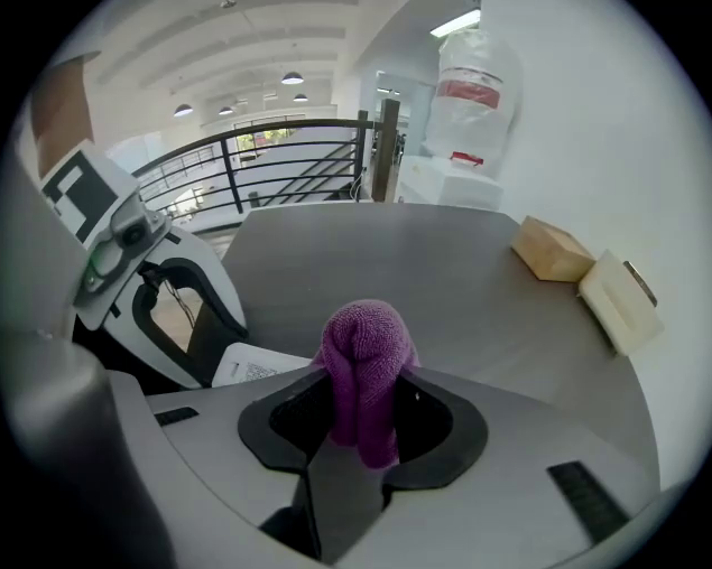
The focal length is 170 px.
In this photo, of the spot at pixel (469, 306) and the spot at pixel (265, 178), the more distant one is the spot at pixel (265, 178).
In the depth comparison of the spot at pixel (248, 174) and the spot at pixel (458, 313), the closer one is the spot at pixel (458, 313).
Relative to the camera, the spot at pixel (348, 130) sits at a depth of 1980 millimeters.
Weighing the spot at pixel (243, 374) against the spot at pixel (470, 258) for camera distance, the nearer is the spot at pixel (243, 374).
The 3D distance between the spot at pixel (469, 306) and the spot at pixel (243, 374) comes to 245 millimeters.
